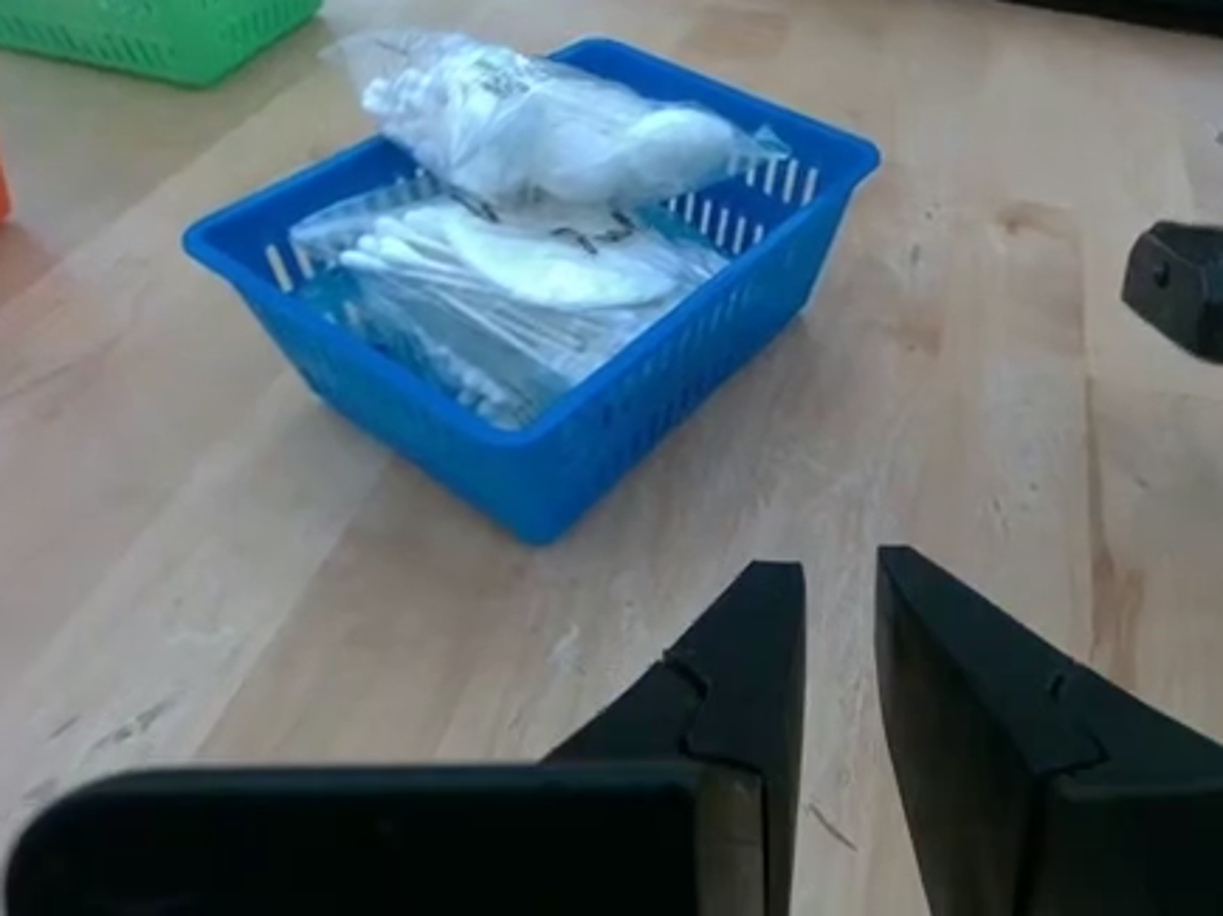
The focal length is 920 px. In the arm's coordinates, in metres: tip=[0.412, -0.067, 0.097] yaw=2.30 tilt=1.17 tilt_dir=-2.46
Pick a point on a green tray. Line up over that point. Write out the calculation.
Green tray: pixel (167, 15)
Where the gripper would land: (745, 884)
Gap right in the picture ≈ -0.226 m
Gap up in the picture ≈ 0.286 m
Picture right, in the arm's axes = (cos(yaw), sin(yaw)) = (cos(2.30), sin(2.30)) = (-0.666, 0.746)
Picture up, in the arm's axes = (-sin(yaw), cos(yaw)) = (-0.746, -0.666)
Move = gap right × picture right + gap up × picture up = -0.226 × (-0.666, 0.746) + 0.286 × (-0.746, -0.666) = (-0.063, -0.359) m
Goal = tip + move = (0.412, -0.067) + (-0.063, -0.359) = (0.349, -0.426) m
Distance to move = √((-0.063)² + (-0.359)²) = 0.364 m
Lined up to begin with (within 0.02 m)? 0.364 ≥ 0.02, so no
